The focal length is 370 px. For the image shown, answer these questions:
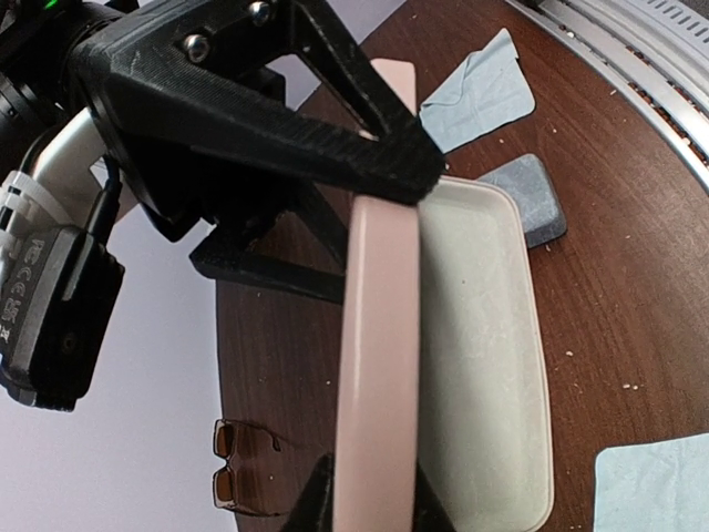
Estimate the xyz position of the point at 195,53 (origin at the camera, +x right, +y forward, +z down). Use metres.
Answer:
(-0.038, 0.068, -0.050)

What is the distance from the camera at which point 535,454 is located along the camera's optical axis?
0.137 meters

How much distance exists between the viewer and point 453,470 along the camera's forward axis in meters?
0.134

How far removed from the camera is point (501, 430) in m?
0.141

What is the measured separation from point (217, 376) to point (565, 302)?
61.0 cm

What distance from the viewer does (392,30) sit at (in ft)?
1.677

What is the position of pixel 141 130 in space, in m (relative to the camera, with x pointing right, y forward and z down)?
(-0.053, 0.073, -0.035)

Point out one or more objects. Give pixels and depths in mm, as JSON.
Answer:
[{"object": "black housing", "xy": [50, 309], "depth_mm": 76}]

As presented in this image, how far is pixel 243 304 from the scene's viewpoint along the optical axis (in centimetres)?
61.3

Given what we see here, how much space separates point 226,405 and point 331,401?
0.273 metres

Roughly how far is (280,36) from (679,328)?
27.7 cm

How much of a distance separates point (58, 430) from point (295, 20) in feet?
2.033

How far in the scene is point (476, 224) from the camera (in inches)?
6.67

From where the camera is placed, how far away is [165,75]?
0.205ft

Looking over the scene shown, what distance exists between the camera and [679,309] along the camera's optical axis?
0.629 ft

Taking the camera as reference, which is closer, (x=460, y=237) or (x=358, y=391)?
(x=358, y=391)

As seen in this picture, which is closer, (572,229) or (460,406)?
(460,406)

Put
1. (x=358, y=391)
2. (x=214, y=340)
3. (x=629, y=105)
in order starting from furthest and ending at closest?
(x=214, y=340)
(x=629, y=105)
(x=358, y=391)
